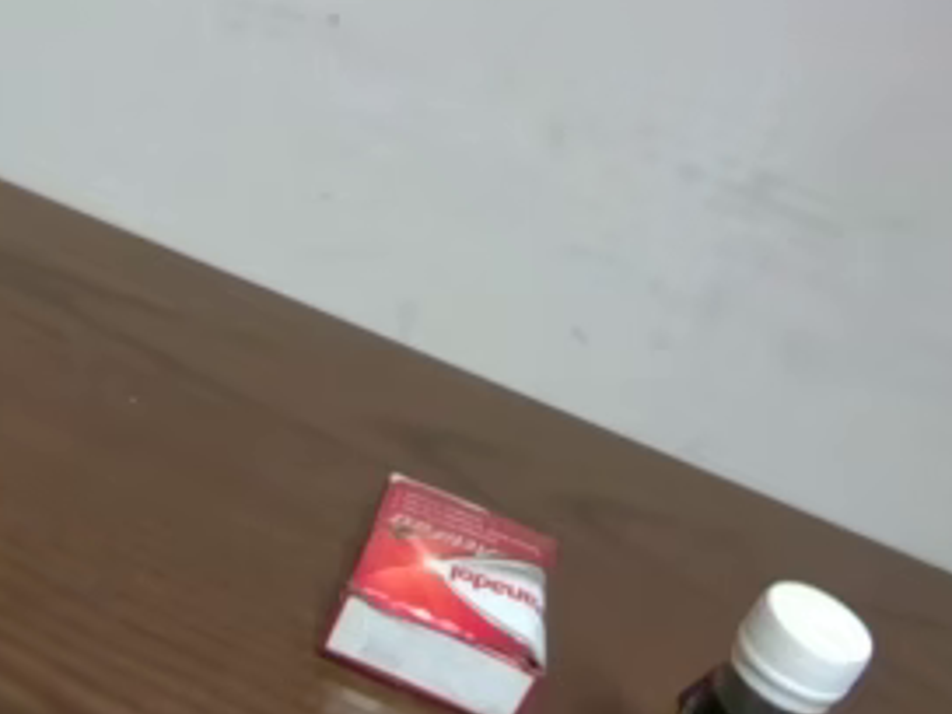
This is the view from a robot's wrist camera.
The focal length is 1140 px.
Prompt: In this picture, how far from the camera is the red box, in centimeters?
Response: 37.0cm

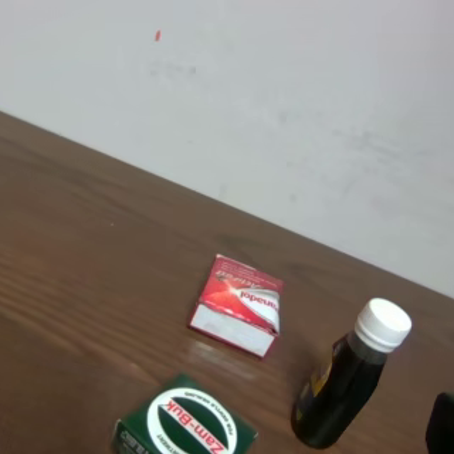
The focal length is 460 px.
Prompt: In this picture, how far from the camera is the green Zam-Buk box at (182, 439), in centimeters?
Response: 25.8cm

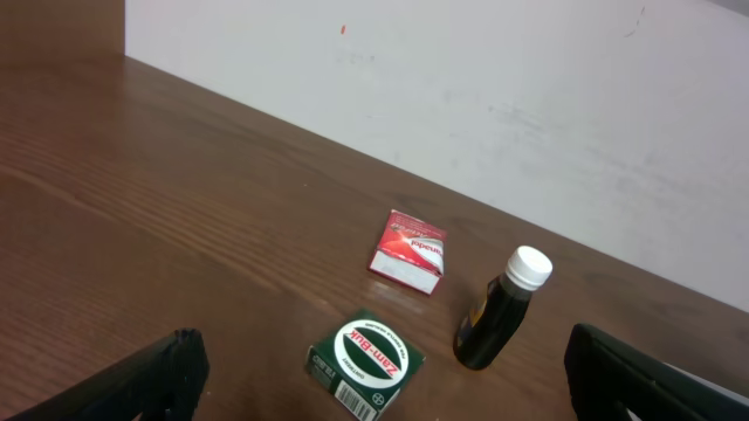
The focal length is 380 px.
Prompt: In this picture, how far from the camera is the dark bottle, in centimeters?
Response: 29.9cm

